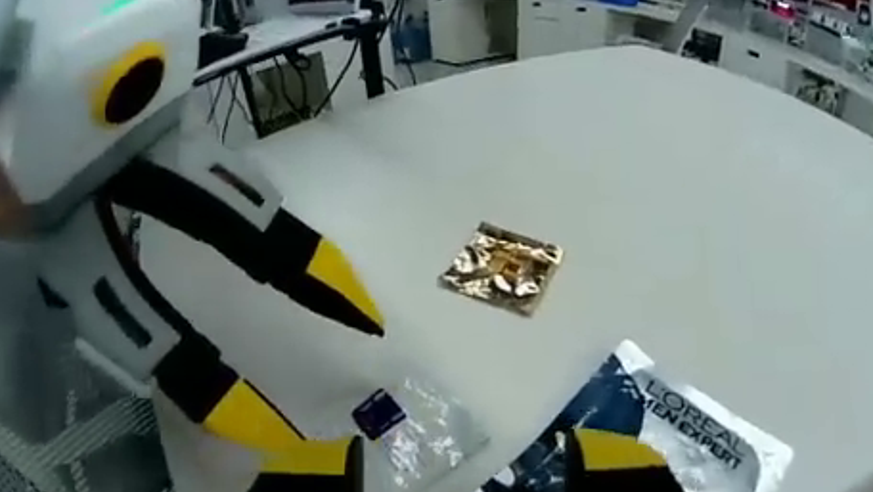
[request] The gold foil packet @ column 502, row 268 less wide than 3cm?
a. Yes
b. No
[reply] b
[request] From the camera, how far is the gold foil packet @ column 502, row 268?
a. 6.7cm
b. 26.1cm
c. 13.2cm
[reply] b
